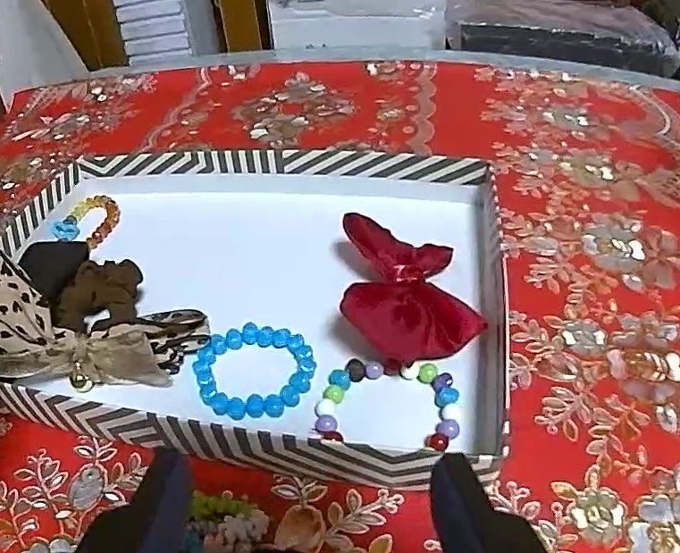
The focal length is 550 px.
Prompt: Is it the red bow located at x=403, y=298 or the striped-rim tray located at x=240, y=435 that's farther from the camera?
Response: red bow

Prompt: Is it the point at x=20, y=522 or the point at x=560, y=224 that's farther from the camera?
Response: point at x=560, y=224

Prompt: Is it the point at x=279, y=523 or the point at x=299, y=230 that's farther from the camera?
Response: point at x=299, y=230

Prompt: Is it the point at x=199, y=110 or the point at x=336, y=27 that's farther from the camera?
Response: point at x=336, y=27

